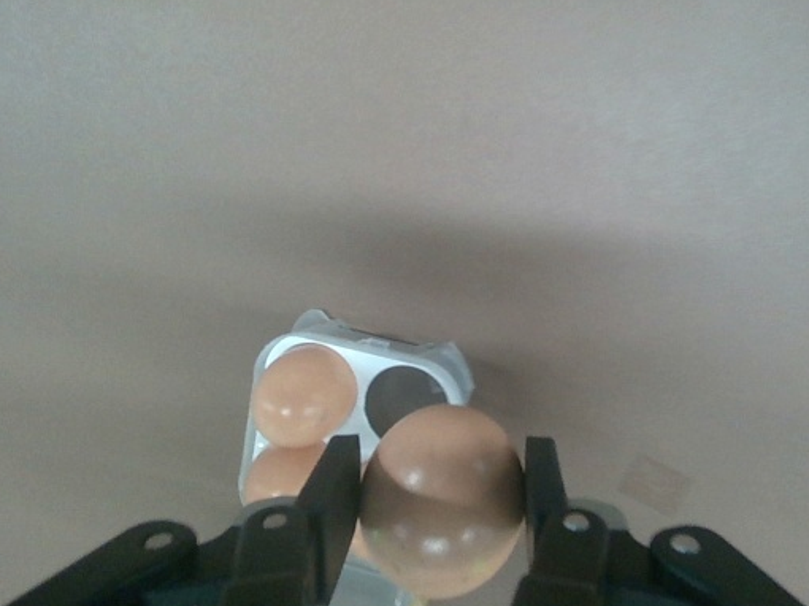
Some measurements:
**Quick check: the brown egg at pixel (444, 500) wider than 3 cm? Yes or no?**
yes

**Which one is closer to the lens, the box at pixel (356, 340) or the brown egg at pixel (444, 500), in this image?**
The brown egg, I think.

